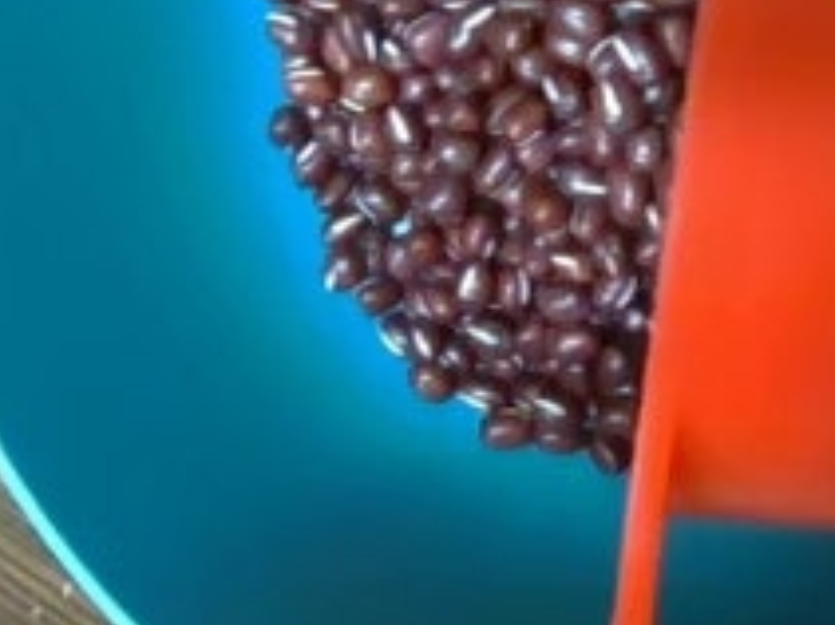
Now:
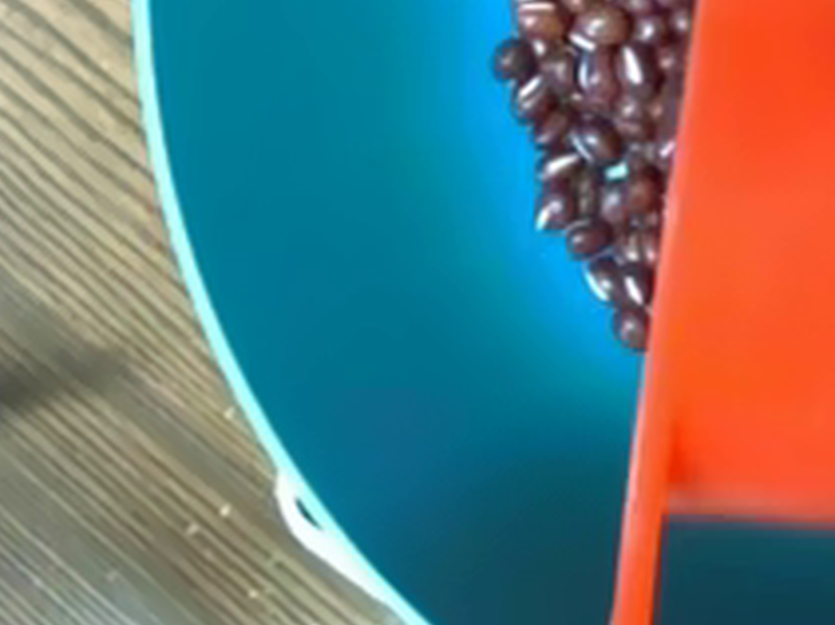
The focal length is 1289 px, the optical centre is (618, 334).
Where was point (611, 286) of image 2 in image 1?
[404, 341]
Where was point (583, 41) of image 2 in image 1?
[353, 104]
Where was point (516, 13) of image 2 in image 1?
[286, 81]
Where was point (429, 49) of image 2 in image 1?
[199, 122]
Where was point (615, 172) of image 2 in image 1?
[399, 228]
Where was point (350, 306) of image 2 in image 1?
[128, 385]
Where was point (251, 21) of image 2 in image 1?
[0, 112]
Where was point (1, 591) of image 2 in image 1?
out of view
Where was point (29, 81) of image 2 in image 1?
out of view
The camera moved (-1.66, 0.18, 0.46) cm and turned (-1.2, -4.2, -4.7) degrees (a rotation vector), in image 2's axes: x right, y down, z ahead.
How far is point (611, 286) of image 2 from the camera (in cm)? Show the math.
Same point in image 1: (404, 341)
Lens distortion: small
Corrected for the turn = (404, 341) rotated by (1.2, 4.2, 4.7) degrees = (501, 301)
Parallax in x = 501 - 611 = -110 px
Pixels from centre = 501 - 618 = -117 px
Depth = (focal length * move right - pixels from centre * move ahead) / parallax = (1289 * (-1.66) - (-117) * 0.46) / (-110) = (-2139.74 - (-53.82)) / (-110) = -2085.92 / (-110) = 19.0 cm
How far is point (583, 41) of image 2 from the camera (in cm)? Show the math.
Same point in image 1: (353, 104)
Lens distortion: small
Corrected for the turn = (353, 104) rotated by (1.2, 4.2, 4.7) degrees = (470, 62)
Parallax in x = 470 - 583 = -113 px
Pixels from centre = 470 - 618 = -148 px
Depth = (focal length * move right - pixels from centre * move ahead) / parallax = (1289 * (-1.66) - (-148) * 0.46) / (-113) = (-2139.74 - (-68.08)) / (-113) = -2071.66 / (-113) = 18.3 cm
